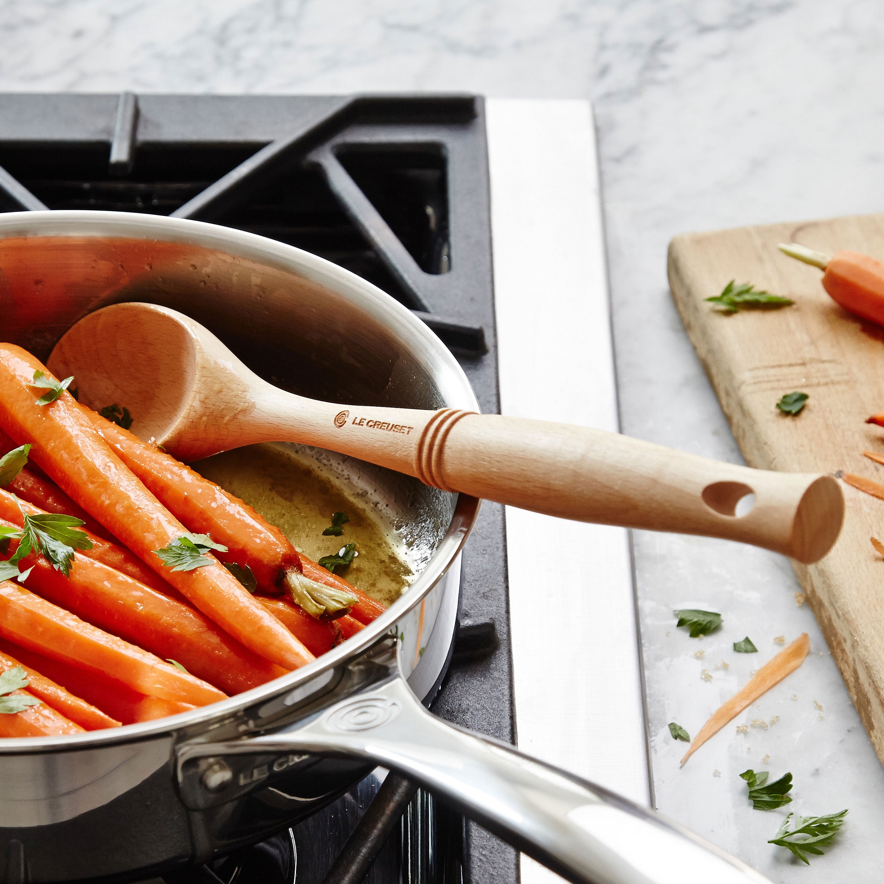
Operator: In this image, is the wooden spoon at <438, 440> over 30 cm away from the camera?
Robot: Yep
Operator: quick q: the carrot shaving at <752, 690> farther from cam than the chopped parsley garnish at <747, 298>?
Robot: Nope
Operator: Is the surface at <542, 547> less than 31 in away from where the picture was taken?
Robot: Yep
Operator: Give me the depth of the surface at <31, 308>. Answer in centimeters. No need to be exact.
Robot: 62 cm
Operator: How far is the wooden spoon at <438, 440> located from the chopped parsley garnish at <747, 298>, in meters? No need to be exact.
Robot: 0.29 m
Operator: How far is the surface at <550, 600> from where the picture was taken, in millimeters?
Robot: 588 mm
